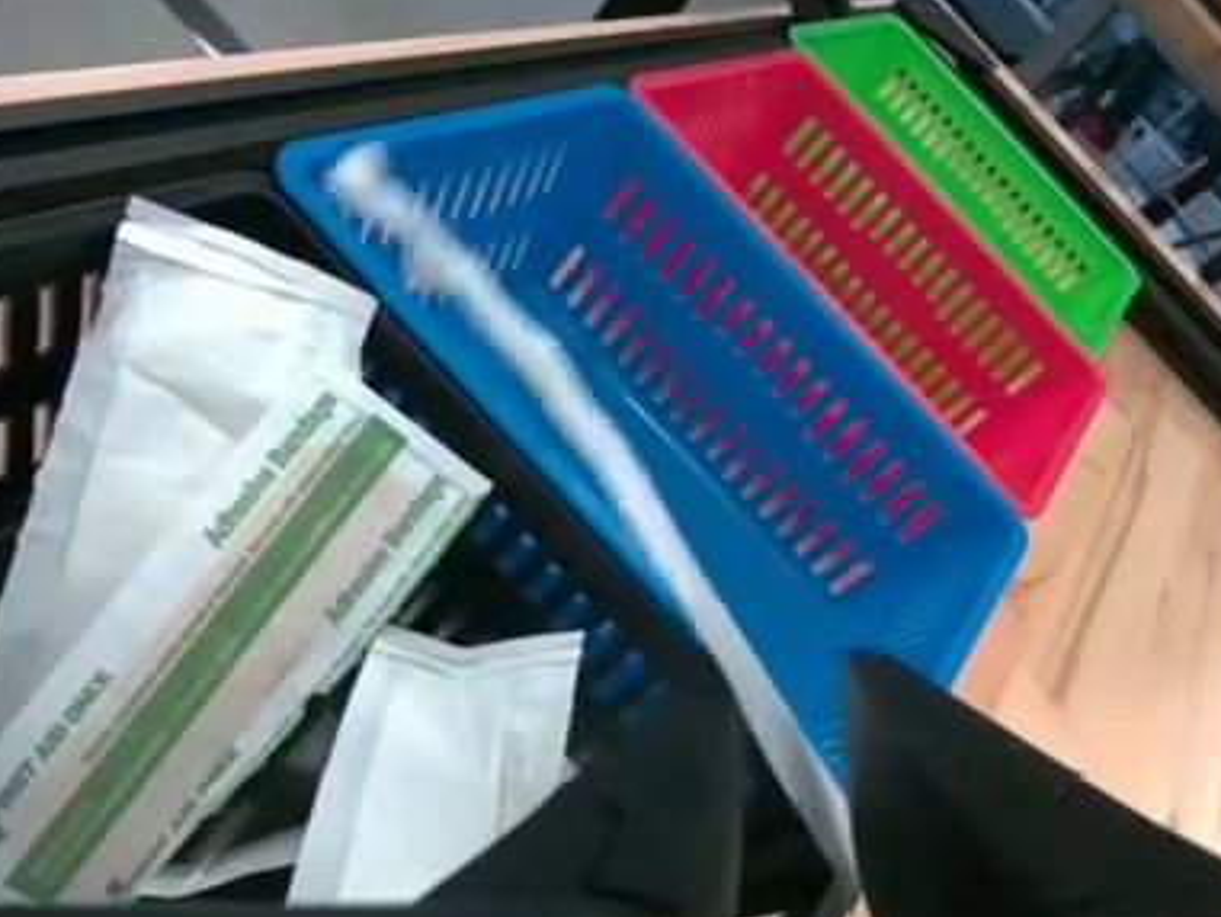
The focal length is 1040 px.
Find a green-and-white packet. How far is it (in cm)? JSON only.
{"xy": [286, 565], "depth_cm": 15.3}
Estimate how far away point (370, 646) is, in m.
0.152
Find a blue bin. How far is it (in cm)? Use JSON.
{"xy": [847, 524], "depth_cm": 27.4}
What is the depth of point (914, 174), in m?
0.346
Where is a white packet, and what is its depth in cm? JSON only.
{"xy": [450, 742], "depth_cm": 14.3}
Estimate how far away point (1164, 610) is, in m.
0.408
